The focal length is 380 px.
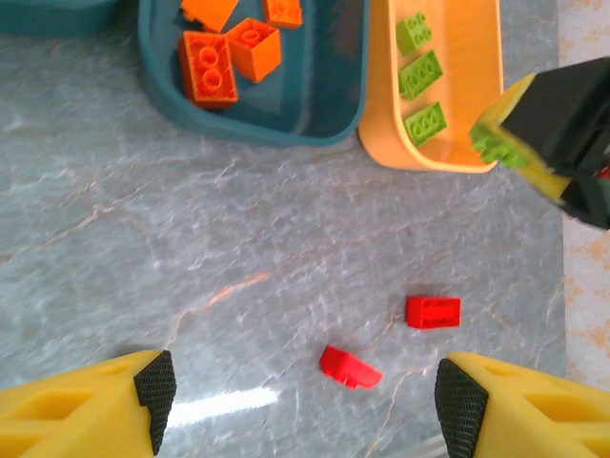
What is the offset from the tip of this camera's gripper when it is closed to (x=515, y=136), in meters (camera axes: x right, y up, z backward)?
(0.119, 0.087, -0.115)

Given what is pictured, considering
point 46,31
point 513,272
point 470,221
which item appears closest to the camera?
point 46,31

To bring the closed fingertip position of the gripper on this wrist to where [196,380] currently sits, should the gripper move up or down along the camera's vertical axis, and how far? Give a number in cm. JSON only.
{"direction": "down", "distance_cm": 7.8}

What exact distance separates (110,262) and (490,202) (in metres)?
0.45

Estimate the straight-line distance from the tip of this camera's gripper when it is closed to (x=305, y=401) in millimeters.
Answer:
263

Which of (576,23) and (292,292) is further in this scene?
(576,23)

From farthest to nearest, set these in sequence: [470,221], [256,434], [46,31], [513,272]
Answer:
[513,272] > [470,221] > [256,434] > [46,31]

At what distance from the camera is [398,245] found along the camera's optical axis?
0.40 meters

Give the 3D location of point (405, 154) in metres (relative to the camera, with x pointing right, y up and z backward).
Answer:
(0.092, 0.066, -0.328)

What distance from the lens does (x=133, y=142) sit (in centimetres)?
26.1

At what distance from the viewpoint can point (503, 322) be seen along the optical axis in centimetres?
49.6

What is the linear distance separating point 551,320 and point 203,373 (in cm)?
53.7

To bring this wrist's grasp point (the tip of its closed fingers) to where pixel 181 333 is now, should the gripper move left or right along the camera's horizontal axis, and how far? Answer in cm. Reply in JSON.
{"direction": "left", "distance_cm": 8.8}

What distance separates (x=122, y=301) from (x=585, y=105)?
0.977 ft

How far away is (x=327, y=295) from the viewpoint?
13.59 inches

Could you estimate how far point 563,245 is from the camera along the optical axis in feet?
2.06

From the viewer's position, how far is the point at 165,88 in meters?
0.21

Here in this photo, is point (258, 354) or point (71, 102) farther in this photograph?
point (258, 354)

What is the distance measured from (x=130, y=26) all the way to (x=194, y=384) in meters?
0.26

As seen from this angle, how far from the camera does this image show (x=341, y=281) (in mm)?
355

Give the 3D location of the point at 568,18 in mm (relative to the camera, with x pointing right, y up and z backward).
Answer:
(466, 367, -646)

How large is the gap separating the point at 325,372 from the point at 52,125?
0.916 feet

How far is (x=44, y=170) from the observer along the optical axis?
23.3cm

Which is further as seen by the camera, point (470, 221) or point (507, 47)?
point (507, 47)

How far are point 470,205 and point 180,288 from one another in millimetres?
363

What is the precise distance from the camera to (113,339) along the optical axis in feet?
0.82

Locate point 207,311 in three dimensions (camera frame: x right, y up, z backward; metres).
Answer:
(-0.071, -0.062, -0.285)
